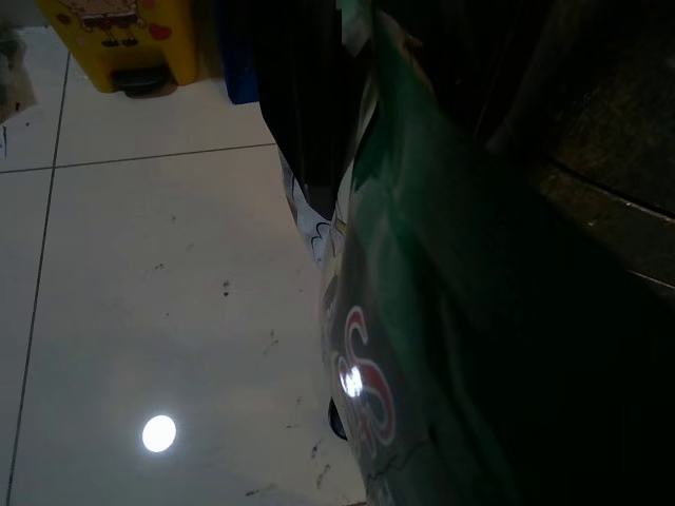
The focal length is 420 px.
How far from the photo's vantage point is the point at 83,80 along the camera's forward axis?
2.070ft

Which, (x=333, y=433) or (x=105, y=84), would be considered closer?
(x=333, y=433)

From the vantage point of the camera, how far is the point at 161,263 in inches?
21.35

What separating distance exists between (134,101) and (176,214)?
0.682 ft

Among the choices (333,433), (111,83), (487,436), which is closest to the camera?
(487,436)

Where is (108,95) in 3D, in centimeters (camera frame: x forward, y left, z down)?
(62.7, 34.6, -25.0)

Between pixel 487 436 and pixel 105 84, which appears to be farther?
pixel 105 84

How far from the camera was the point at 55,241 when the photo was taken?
21.61 inches

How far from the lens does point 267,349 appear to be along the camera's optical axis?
505 mm

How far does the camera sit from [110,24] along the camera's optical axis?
555 mm

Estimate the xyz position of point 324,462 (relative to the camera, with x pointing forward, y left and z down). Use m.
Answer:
(0.459, 0.015, 0.222)

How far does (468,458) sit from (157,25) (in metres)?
0.671

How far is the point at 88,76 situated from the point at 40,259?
287mm

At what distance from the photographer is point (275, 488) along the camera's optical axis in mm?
444

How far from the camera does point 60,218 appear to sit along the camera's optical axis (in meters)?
0.559

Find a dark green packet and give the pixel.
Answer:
[421,349]

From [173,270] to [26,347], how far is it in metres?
0.192

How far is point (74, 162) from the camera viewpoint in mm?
587
